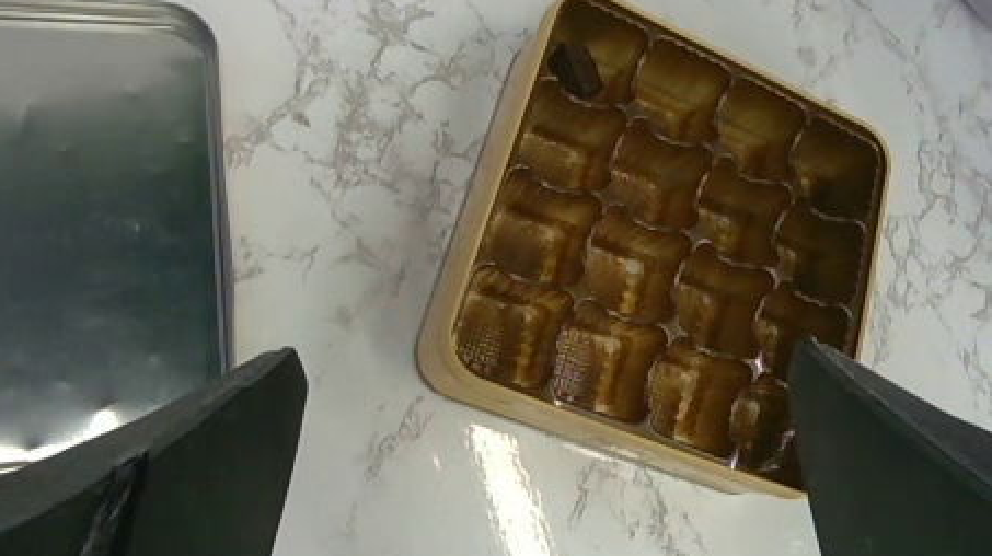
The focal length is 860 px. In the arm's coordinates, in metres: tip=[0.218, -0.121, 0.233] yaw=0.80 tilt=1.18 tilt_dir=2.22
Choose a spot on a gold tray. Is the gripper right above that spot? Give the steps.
Gold tray: pixel (673, 224)
Where the gripper would land: (365, 443)
Error right in the image ≈ 0.129 m
Error up in the image ≈ 0.099 m
Image right, in the arm's axes = (cos(yaw), sin(yaw)) = (cos(0.80), sin(0.80)) = (0.697, 0.717)
Image up, in the arm's axes = (-sin(yaw), cos(yaw)) = (-0.717, 0.697)
Move = error right * image right + error up * image up = 0.129 * (0.697, 0.717) + 0.099 * (-0.717, 0.697) = (0.019, 0.161) m
Goal = tip + move = (0.218, -0.121) + (0.019, 0.161) = (0.237, 0.040) m
Length of the move = sqrt(0.019^2 + 0.161^2) = 0.162 m
Lined up (within 0.02 m)? 0.162 >= 0.02, so no
